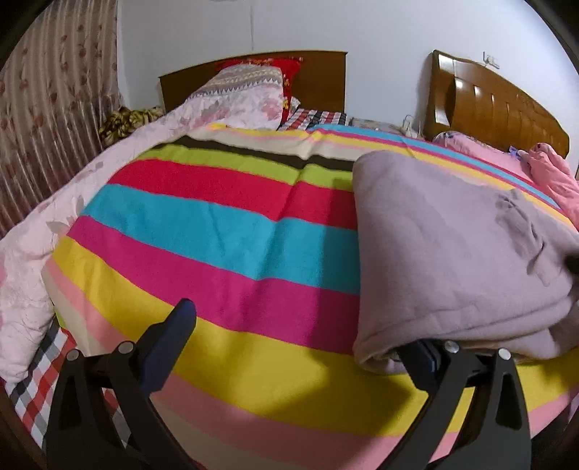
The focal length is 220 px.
**Question:** depth check: the surface at <275, 197> vs the surface at <350, 330>, which is farther
**Answer:** the surface at <275, 197>

**Question:** Any blanket in view?
**Answer:** Yes.

**Question:** How much distance separates the camera from the surface at <418, 103>?
**Answer:** Approximately 119.3 centimeters.

